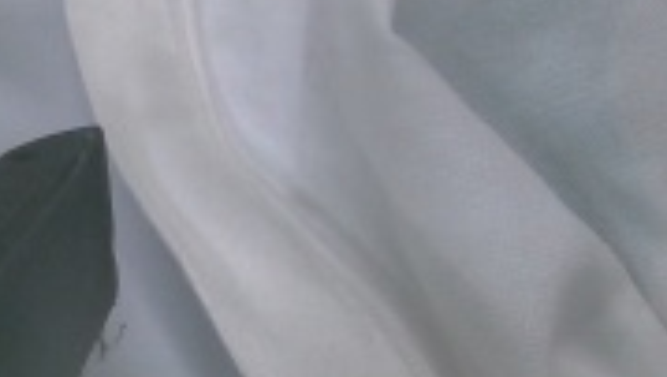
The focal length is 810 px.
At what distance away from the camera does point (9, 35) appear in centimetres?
25.8

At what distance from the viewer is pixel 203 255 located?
14.3cm

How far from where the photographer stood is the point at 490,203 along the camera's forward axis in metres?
0.127

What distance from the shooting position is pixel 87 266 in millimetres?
90

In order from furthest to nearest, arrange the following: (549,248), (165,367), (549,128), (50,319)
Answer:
(165,367)
(549,128)
(549,248)
(50,319)

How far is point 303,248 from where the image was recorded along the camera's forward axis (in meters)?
0.147

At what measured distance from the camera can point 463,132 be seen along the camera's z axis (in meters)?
0.128

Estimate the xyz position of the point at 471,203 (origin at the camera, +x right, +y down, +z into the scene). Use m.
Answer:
(0.021, 0.002, 0.126)

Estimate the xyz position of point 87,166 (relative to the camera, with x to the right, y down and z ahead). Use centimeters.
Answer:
(-2.7, -0.3, 8.9)

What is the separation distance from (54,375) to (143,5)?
0.456ft

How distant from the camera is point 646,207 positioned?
0.144 m

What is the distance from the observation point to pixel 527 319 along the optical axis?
4.97 inches

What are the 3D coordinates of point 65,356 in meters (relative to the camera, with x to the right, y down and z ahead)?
(-0.027, 0.017, 0.085)

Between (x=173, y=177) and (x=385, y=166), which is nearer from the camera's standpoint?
(x=385, y=166)

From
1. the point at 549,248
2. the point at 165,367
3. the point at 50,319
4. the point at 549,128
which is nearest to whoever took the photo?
the point at 50,319

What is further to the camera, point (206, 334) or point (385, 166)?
point (206, 334)

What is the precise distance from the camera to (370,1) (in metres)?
0.132

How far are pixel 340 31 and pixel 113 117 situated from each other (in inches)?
2.32

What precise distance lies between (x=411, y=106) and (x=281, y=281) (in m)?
0.038

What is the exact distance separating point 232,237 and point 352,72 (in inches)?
1.46

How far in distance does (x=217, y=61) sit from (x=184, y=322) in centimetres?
6.4

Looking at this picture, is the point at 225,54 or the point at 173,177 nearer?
the point at 173,177

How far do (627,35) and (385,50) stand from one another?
0.158ft
